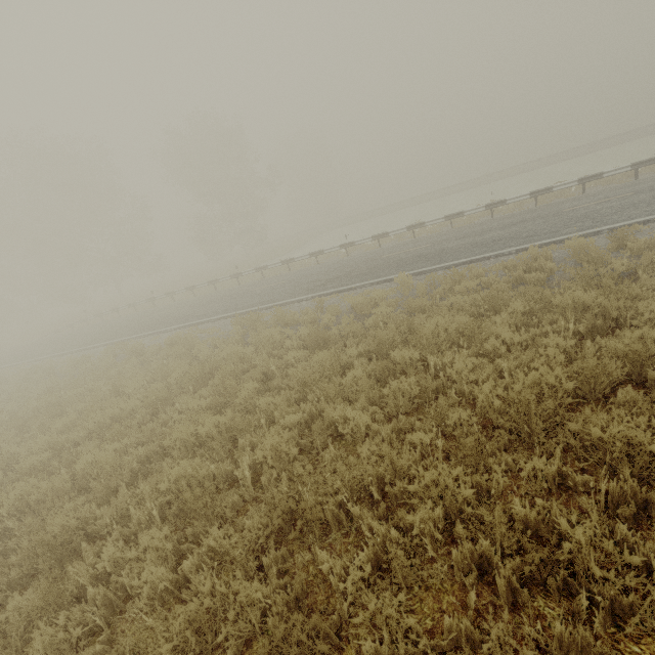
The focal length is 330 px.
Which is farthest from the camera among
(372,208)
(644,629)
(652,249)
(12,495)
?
(372,208)

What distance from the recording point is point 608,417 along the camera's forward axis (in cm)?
329

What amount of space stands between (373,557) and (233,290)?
18860mm

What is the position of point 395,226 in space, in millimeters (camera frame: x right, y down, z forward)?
(6754, -10004, 32500)

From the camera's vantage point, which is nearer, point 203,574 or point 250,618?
point 250,618

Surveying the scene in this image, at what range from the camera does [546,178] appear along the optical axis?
3325 cm

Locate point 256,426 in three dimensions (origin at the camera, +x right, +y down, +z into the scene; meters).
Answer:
(-1.38, 1.92, 6.35)

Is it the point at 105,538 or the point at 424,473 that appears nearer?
the point at 424,473

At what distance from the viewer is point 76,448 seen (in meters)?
7.16

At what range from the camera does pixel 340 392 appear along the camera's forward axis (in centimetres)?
602

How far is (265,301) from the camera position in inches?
583

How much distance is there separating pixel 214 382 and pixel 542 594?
22.2 feet

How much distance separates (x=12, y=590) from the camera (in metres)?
4.36

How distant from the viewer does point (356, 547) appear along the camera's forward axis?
3562 mm

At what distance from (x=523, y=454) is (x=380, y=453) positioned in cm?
173

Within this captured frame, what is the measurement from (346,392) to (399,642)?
3659 millimetres

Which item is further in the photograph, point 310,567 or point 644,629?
point 310,567

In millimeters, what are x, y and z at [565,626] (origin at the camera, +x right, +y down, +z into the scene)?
(1816, 2285, 2500)

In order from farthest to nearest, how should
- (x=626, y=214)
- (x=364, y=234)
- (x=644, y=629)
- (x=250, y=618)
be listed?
(x=364, y=234) → (x=626, y=214) → (x=250, y=618) → (x=644, y=629)
